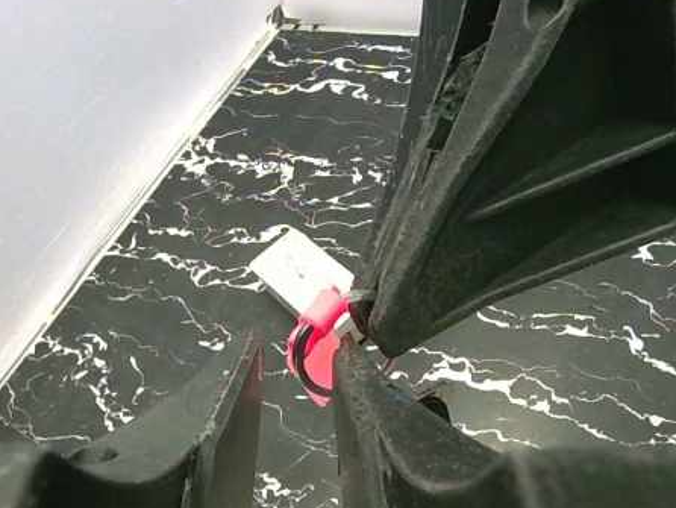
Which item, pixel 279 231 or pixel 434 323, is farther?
pixel 279 231

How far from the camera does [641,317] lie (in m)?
0.438

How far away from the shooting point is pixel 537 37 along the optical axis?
0.115 m

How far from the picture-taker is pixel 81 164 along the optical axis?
2.019 ft

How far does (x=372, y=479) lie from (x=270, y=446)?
0.392 m

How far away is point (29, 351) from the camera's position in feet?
1.850

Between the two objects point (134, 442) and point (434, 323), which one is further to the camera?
point (434, 323)

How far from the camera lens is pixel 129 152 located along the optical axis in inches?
26.22

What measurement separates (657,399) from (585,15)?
1.149 ft

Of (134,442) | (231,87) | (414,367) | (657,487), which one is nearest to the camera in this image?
(657,487)

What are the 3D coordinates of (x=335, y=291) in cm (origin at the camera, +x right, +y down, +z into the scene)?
(-0.1, 0.9, 14.1)

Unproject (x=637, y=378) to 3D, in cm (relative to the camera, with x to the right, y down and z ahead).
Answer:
(20.3, 8.5, 41.2)

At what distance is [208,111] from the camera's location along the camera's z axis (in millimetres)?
733

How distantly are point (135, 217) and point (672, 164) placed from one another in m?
0.592

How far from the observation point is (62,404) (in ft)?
1.687

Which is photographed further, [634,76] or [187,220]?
[187,220]

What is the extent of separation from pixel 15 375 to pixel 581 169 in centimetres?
56.8

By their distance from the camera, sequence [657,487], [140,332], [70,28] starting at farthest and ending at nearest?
[70,28] > [140,332] > [657,487]

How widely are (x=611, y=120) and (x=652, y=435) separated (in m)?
0.319

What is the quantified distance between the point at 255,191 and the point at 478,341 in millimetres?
287

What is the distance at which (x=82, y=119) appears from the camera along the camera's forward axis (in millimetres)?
607

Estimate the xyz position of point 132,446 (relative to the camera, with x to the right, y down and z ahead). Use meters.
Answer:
(-0.028, 0.026, 0.077)

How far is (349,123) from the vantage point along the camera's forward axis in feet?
2.135
